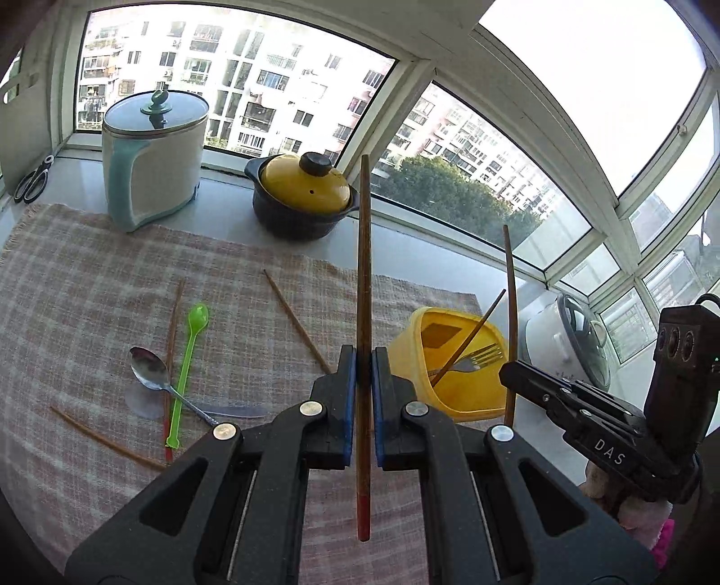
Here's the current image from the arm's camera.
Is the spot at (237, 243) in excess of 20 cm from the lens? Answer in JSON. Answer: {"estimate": true}
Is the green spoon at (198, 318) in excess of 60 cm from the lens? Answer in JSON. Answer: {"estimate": false}
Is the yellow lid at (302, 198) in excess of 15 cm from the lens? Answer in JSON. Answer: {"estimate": true}
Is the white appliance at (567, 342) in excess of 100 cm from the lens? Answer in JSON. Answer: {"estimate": false}
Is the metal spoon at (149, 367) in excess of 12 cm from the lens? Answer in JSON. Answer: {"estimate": true}
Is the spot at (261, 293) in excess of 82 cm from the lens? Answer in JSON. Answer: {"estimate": false}
